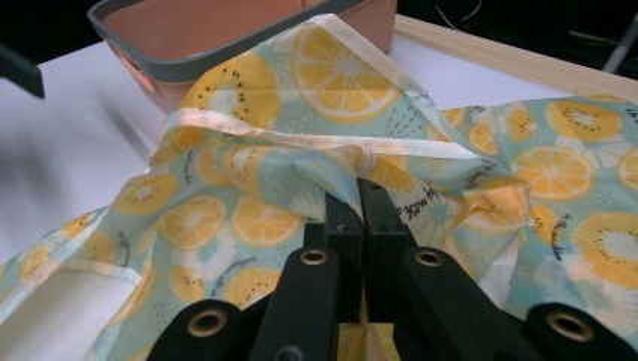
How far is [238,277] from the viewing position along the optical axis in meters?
0.192

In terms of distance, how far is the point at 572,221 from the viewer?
192 mm

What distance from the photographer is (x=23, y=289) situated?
201 millimetres

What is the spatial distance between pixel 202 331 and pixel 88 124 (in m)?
0.370

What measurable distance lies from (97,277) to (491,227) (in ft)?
0.809

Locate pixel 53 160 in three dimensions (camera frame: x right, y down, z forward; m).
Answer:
(-0.250, -0.019, 0.306)

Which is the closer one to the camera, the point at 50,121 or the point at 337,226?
the point at 337,226

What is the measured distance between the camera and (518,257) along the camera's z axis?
0.180 metres

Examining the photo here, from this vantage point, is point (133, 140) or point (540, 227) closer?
point (540, 227)

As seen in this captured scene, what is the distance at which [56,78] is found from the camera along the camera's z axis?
41.5 cm

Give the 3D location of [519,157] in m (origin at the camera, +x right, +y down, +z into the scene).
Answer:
(0.139, -0.016, 0.225)

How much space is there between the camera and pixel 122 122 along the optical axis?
1.091ft

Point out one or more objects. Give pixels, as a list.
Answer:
- fruit-print bag (249,203)

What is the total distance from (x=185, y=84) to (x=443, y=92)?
23.2cm

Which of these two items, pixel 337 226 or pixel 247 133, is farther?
pixel 247 133

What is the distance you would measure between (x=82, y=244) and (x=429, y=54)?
36.5cm

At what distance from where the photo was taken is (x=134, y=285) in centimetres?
21.0

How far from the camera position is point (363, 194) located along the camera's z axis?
9.6 cm
